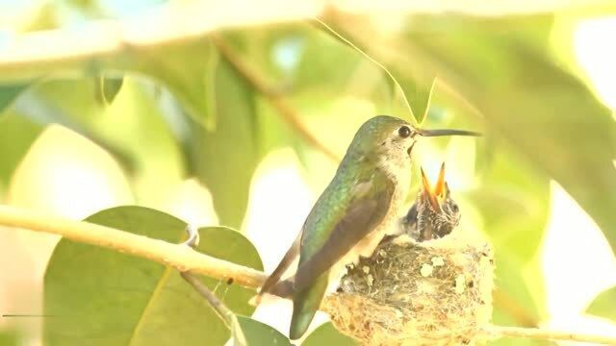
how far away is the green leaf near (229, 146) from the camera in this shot 49.4 cm
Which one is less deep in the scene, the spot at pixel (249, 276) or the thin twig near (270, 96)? the spot at pixel (249, 276)
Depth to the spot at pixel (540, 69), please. 42.3 cm
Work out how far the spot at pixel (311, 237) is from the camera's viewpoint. 41.7 cm
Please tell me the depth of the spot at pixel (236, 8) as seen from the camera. 45.5 cm
